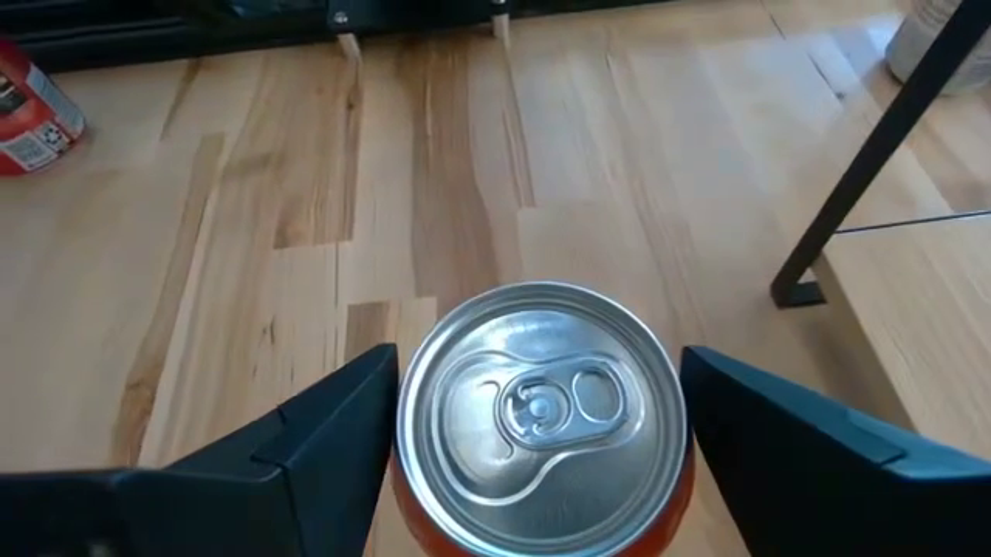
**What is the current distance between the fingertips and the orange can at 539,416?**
16mm.

